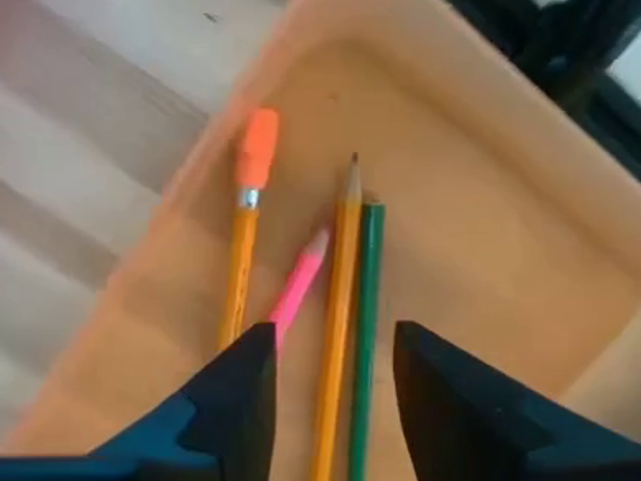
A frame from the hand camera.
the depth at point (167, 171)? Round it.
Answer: The depth is 0.18 metres.
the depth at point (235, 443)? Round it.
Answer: The depth is 0.06 metres.
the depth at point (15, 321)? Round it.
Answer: The depth is 0.19 metres.
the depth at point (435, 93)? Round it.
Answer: The depth is 0.18 metres.
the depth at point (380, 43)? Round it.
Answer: The depth is 0.17 metres.
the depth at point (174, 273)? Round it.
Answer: The depth is 0.19 metres.
